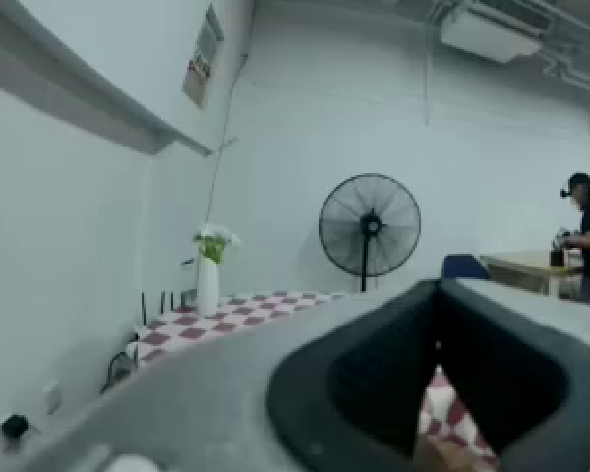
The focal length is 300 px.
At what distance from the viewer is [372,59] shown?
7.660 feet

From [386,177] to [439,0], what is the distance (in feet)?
5.657

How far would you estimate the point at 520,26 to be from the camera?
1563 millimetres

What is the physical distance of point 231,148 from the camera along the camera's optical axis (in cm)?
244.0

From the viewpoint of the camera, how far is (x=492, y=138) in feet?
7.840

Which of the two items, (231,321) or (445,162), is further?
(445,162)

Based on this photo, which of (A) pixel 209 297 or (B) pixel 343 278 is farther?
(B) pixel 343 278

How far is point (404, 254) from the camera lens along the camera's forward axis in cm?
218.5

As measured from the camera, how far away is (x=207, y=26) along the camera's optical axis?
1673 millimetres

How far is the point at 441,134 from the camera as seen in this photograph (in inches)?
94.47

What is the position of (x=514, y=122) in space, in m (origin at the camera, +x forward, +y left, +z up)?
(2.365, -2.239, 1.097)

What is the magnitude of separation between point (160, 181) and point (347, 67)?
1751 millimetres

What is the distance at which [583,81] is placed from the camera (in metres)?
1.907

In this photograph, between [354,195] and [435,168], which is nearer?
[354,195]

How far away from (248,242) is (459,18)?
2.532 metres

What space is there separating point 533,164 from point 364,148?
192.3 centimetres

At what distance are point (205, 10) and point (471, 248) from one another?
2.805 metres

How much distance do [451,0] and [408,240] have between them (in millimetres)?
2124

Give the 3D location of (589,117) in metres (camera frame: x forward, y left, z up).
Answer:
(2.328, -3.678, 1.315)

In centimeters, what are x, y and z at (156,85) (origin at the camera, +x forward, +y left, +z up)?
(129.9, 67.1, 61.3)

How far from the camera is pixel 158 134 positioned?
1.752 m
